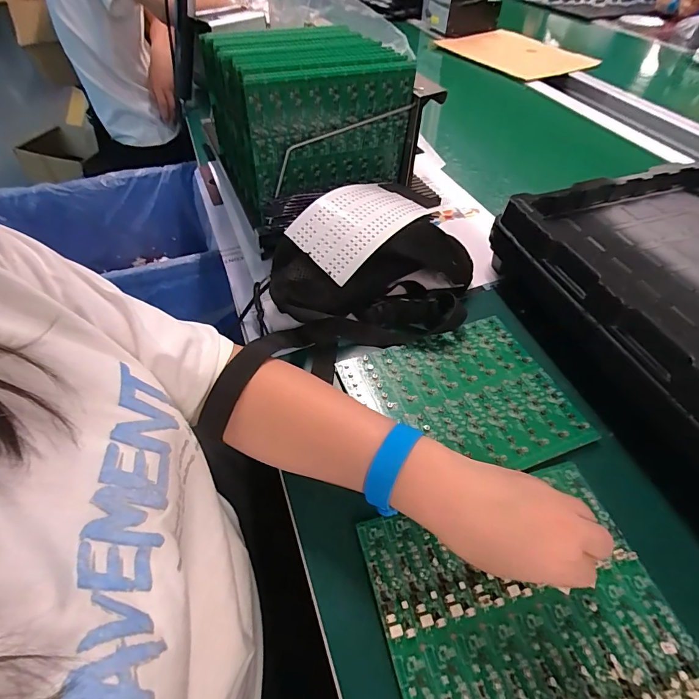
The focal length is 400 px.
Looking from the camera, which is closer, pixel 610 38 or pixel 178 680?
pixel 178 680

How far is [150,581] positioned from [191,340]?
0.16m

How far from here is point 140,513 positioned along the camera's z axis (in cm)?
23.3

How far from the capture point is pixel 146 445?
0.805 feet

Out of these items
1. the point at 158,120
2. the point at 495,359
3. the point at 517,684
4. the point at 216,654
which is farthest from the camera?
the point at 158,120

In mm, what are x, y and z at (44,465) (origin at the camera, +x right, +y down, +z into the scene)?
(-159, 61, 206)

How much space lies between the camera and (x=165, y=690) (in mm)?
208

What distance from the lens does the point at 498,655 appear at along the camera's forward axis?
26.4 cm

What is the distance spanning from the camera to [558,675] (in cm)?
25.7

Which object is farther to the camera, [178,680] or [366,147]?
[366,147]

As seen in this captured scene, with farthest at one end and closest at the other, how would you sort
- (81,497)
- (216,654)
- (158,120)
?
(158,120), (216,654), (81,497)

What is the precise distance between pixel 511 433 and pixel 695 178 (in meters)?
0.42

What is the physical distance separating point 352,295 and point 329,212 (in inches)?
3.62

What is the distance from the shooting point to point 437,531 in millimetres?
257

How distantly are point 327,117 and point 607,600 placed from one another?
1.714 feet

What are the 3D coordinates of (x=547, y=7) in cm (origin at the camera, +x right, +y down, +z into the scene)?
(74.6, -129.3, 149.4)

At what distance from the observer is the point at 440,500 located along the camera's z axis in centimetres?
25.8

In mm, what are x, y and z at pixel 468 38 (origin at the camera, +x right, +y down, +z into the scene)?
(349, -913, 1160)

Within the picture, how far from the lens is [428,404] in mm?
385

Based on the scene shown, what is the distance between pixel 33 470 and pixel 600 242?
53.0 centimetres

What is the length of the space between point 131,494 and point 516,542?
0.760ft

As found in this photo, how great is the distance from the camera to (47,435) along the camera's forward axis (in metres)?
0.21

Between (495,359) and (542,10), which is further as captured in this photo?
(542,10)
